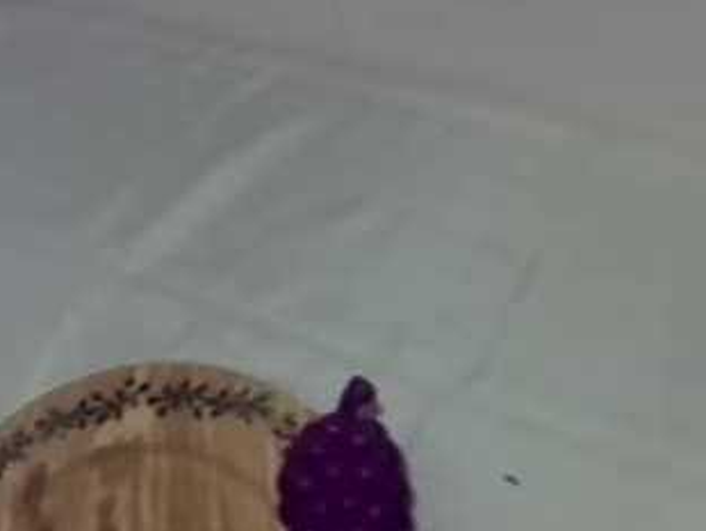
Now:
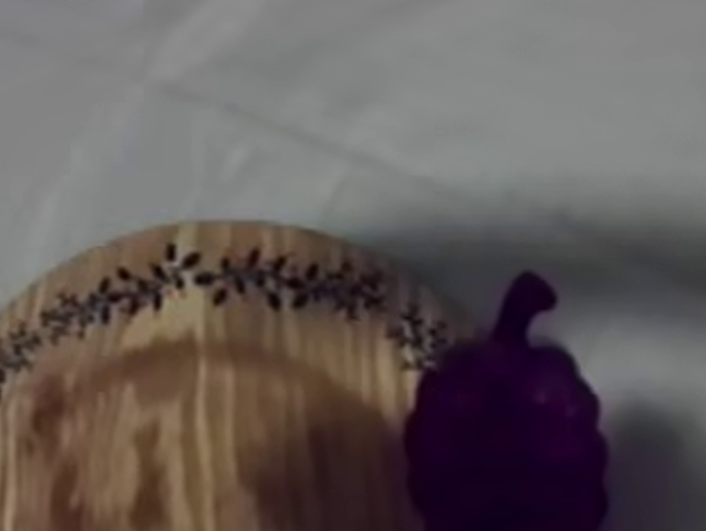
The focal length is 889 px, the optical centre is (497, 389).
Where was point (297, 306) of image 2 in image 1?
[213, 416]
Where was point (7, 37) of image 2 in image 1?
[20, 236]
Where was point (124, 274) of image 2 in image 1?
[97, 396]
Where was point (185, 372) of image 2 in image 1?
[136, 462]
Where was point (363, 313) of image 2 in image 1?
[256, 419]
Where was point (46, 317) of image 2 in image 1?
[39, 425]
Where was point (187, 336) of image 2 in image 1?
[138, 437]
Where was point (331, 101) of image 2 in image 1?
[243, 287]
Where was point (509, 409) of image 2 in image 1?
[340, 450]
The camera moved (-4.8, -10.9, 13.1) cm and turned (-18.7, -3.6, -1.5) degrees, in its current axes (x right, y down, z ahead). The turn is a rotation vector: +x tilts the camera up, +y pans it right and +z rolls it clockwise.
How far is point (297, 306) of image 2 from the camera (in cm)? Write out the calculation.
Same point in image 1: (213, 416)
Lens distortion: too large to triangulate
Estimated depth ≈ 32.2 cm
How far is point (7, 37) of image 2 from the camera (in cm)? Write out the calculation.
Same point in image 1: (20, 236)
Lens distortion: too large to triangulate
Estimated depth ≈ 35.8 cm
